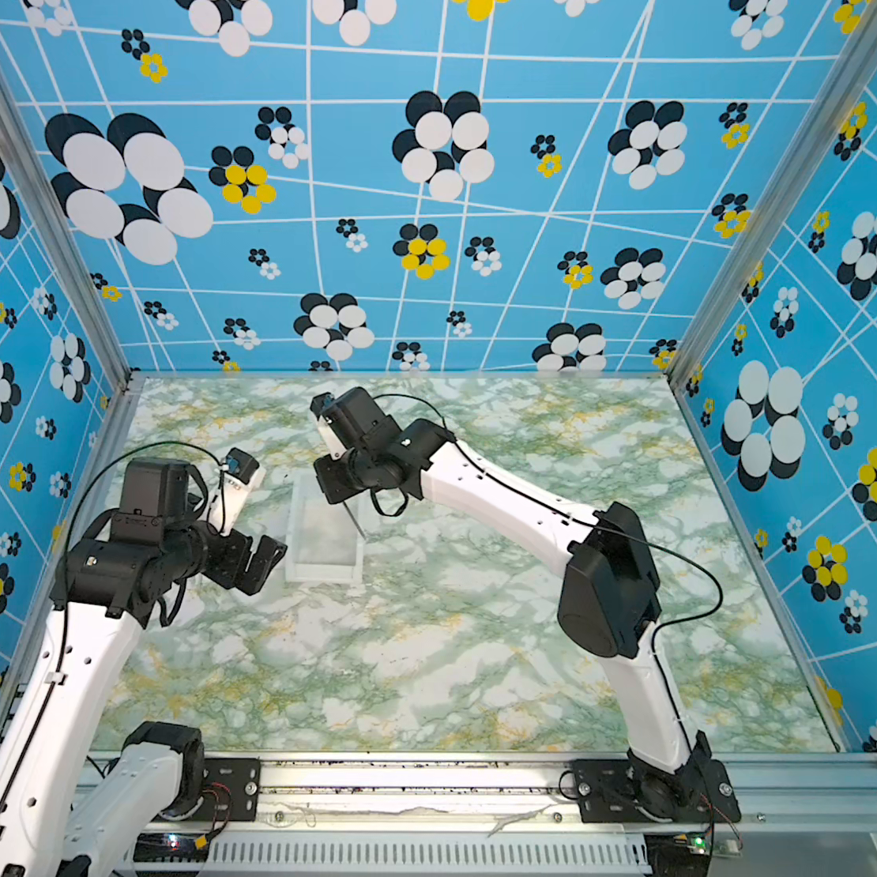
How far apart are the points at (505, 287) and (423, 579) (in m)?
0.566
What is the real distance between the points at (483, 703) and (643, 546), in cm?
39.8
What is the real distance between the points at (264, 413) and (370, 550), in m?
0.369
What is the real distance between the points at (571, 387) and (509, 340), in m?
0.162
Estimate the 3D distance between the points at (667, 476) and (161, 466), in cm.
90.0
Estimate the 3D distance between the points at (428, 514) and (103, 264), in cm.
74.0
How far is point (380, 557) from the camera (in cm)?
96.6
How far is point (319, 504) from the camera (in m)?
1.026
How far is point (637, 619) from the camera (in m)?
0.553
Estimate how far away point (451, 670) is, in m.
0.853
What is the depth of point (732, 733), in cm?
79.4
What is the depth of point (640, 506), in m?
1.023
